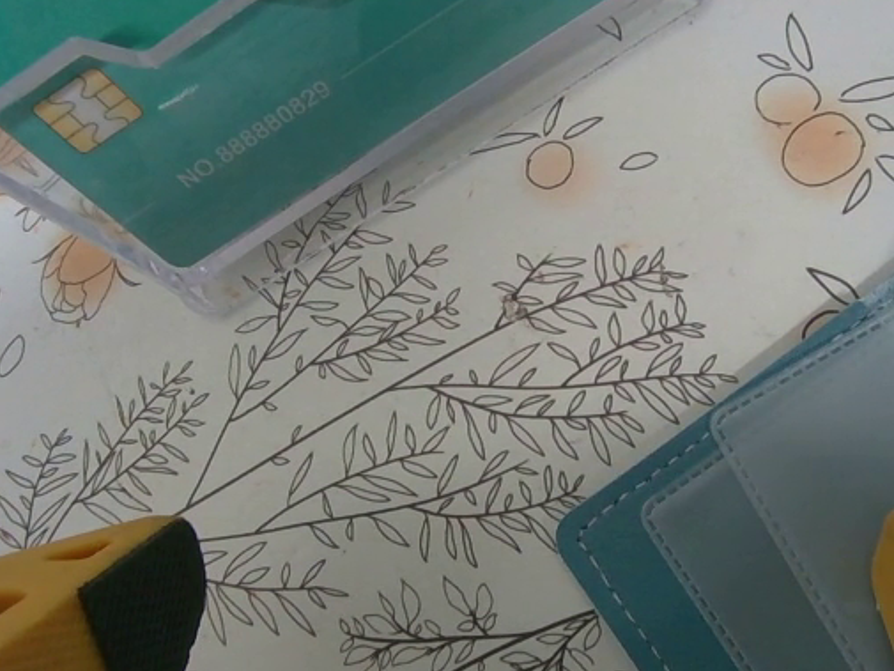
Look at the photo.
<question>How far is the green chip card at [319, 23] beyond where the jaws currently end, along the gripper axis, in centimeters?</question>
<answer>3 centimeters</answer>
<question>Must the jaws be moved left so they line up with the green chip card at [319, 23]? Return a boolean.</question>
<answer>True</answer>
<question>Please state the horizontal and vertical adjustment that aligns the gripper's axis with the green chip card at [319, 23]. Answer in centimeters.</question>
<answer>3 centimeters left / 6 centimeters up</answer>
